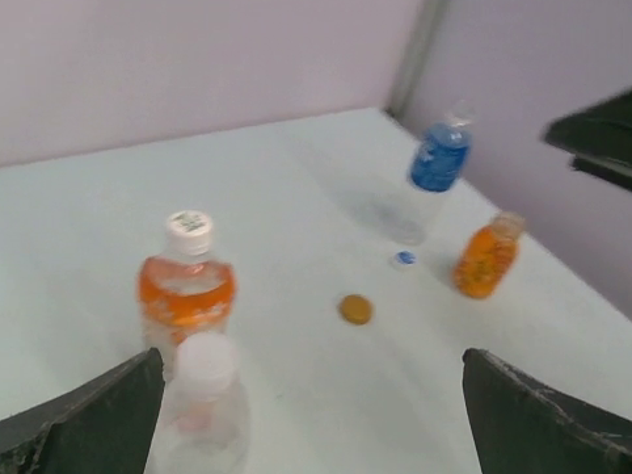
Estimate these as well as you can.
Measured along its longest side, the orange bottle at pixel 489,255 is about twelve centimetres.
In reality, the cap at pixel 189,229 is three centimetres wide.
From the look of it, the cap at pixel 189,229 is thirty-four centimetres from the camera.
The cap at pixel 189,229 and the orange bottle at pixel 489,255 are forty-three centimetres apart.
The distance from the camera to the orange bottle at pixel 489,255 comes out to sixty-four centimetres.
The true width of the orange bottle at pixel 489,255 is six centimetres.
